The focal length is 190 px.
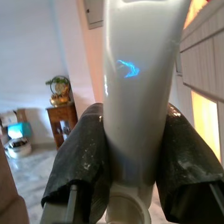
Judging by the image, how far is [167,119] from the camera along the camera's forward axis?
0.216 feet

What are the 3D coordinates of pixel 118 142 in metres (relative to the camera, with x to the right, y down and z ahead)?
(0.002, 0.010, 0.062)

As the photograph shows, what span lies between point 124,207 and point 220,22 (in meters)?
1.089

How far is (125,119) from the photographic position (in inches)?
2.33

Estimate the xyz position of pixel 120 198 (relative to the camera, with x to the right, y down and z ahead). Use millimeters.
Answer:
(3, 31, 68)

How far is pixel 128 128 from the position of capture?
6.1 cm

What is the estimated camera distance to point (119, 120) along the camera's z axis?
0.059 meters

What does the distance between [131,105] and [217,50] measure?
43.63 inches

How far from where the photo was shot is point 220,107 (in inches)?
41.03

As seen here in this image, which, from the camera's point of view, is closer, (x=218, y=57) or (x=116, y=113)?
(x=116, y=113)

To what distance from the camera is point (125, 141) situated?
0.063 metres

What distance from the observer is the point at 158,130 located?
0.062 metres

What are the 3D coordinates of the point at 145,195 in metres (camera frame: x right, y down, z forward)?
(0.012, 0.031, 0.071)

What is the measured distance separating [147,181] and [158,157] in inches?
0.41

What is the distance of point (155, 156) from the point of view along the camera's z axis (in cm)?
6.6

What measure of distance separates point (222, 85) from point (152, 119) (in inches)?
42.58

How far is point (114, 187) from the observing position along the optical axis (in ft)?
0.218

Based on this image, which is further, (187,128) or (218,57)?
(218,57)
